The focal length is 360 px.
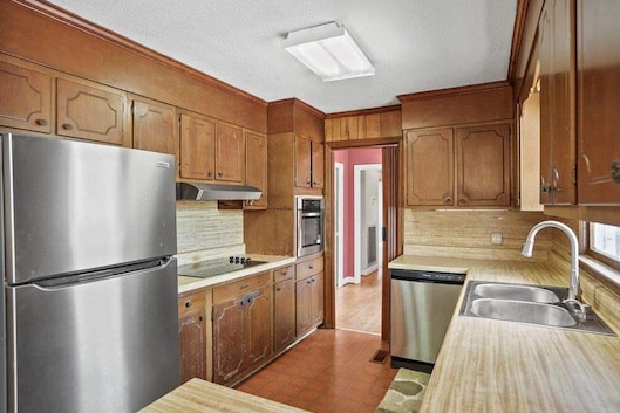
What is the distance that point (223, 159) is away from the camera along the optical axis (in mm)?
3044

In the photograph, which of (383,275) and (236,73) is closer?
(236,73)

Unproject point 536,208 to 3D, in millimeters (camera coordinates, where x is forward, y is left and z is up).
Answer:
(2414, -1540, -13)

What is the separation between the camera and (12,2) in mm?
1670

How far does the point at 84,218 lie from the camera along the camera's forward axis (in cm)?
166

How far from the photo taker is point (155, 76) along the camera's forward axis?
95.6 inches

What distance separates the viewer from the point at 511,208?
9.90 ft

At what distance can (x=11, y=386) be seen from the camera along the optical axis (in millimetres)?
1443

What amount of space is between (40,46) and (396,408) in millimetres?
3043

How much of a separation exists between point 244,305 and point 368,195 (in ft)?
14.2

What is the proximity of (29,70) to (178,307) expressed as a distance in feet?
4.98

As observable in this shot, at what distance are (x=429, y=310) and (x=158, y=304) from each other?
6.95ft

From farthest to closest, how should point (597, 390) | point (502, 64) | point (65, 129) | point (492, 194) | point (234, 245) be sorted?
point (234, 245) → point (492, 194) → point (502, 64) → point (65, 129) → point (597, 390)

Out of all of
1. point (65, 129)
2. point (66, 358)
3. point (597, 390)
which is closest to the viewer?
point (597, 390)

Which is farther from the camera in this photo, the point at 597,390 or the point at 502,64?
the point at 502,64

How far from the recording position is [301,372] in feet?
10.2

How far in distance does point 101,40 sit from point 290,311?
268 centimetres

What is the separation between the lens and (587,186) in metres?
0.79

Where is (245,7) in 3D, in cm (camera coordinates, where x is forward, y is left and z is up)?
(178, 33, 101)

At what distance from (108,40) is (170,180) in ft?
2.97

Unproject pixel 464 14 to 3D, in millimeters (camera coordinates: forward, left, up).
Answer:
(1833, -812, 1010)

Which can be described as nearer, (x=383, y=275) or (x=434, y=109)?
(x=434, y=109)

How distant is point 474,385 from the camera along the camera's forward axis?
1.06 metres
